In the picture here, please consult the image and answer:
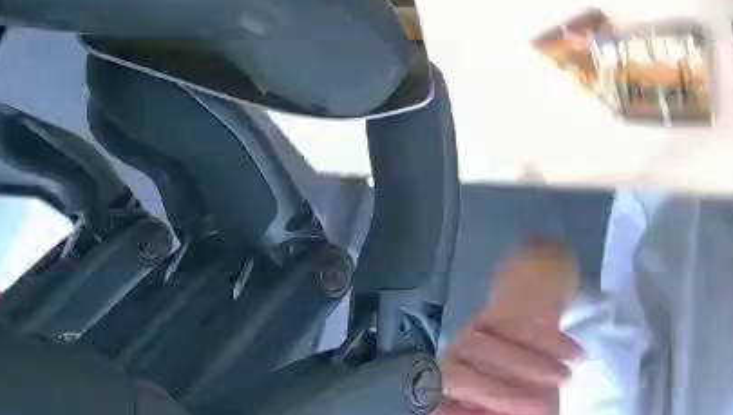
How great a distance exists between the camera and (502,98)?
1.782 ft

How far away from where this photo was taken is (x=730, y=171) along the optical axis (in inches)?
21.08

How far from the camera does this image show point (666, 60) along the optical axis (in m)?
0.452

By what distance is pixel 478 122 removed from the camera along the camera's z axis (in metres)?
0.585
